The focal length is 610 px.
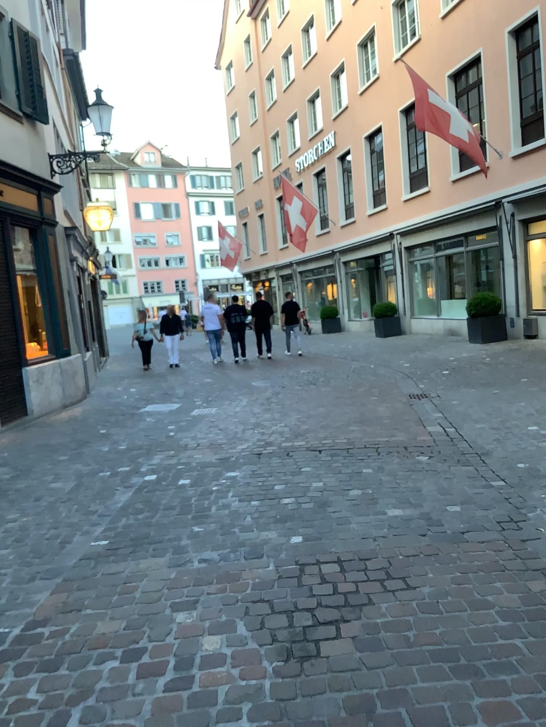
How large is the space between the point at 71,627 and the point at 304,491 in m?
1.93

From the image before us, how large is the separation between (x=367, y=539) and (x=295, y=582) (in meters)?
0.60

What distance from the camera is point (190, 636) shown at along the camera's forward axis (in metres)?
2.43

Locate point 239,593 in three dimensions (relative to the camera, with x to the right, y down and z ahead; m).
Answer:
(-0.15, 1.07, 2.75)

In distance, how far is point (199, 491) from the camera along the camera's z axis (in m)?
4.40

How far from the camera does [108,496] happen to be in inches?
176

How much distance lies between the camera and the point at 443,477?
168 inches

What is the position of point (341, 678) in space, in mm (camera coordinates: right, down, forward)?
(235, 1096, 2066)

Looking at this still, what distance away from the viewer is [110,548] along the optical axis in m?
3.48

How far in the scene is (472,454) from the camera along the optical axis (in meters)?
4.74

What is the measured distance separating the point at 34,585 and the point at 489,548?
230 cm

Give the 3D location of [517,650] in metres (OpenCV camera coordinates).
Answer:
(0.87, 1.05, 2.17)

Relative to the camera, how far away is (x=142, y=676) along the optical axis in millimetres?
2199

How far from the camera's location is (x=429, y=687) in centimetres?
199

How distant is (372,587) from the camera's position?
8.85 feet
